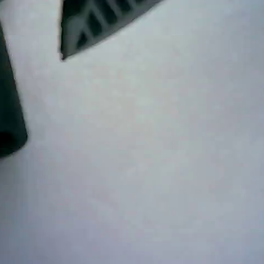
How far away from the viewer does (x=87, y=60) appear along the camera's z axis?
156 mm

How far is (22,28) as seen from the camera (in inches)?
5.70

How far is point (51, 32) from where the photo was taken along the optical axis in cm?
14.8

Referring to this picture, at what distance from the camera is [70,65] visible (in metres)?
0.156

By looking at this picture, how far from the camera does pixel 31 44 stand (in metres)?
0.149

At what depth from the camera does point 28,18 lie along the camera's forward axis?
0.143m

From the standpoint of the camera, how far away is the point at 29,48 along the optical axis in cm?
15.0
